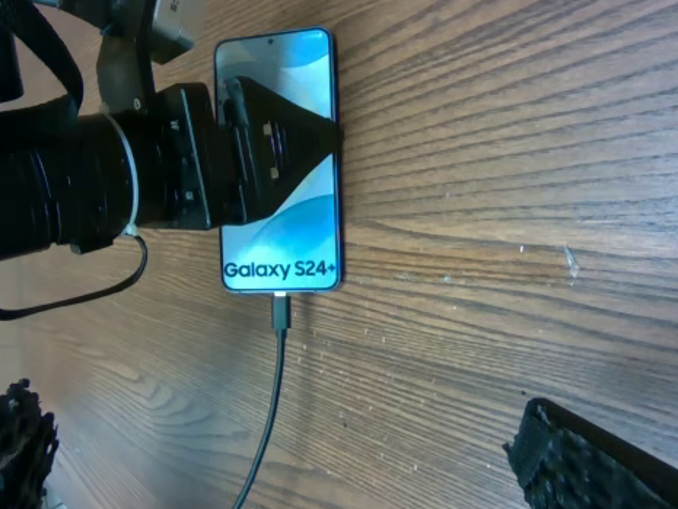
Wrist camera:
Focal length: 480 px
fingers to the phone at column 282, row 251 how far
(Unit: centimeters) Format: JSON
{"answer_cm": 19.4}
